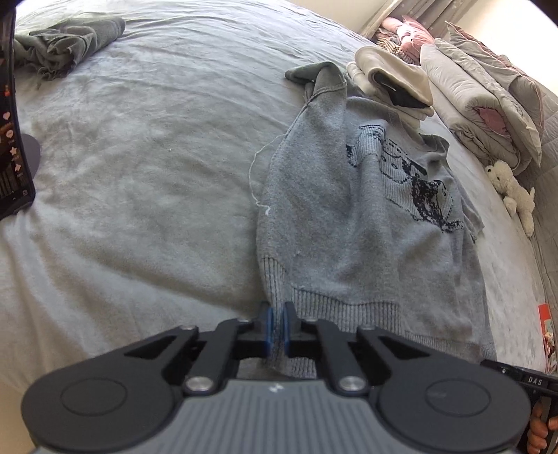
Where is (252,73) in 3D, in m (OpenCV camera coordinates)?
(-0.033, -0.254, 0.323)

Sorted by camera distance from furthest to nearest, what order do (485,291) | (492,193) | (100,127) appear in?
(492,193) > (485,291) > (100,127)

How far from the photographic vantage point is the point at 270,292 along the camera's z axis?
166mm

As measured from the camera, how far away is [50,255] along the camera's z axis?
4.83 inches

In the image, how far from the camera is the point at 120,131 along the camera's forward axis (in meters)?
0.189

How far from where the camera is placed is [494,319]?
1.003ft

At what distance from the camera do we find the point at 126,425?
0.133ft

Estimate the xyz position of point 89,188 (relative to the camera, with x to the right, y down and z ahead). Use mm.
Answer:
(-140, -43, 157)

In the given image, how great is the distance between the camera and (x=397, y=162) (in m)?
0.354

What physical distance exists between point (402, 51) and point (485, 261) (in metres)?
1.849

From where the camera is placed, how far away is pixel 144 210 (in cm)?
16.9

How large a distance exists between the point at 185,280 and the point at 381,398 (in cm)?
13.6

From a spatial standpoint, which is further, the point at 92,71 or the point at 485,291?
the point at 485,291

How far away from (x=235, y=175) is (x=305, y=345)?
0.165m

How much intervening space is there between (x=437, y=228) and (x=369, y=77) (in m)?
0.335

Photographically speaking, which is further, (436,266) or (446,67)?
(446,67)

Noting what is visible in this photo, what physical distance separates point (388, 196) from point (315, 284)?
0.580 ft

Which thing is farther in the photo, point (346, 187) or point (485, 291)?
point (485, 291)

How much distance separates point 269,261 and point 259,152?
0.406ft

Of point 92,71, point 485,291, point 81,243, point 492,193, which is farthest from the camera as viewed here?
point 492,193

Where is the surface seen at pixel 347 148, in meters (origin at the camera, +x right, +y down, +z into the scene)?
(0.094, -0.126, 0.313)

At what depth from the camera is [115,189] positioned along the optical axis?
166 mm

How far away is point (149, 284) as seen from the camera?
14.7cm
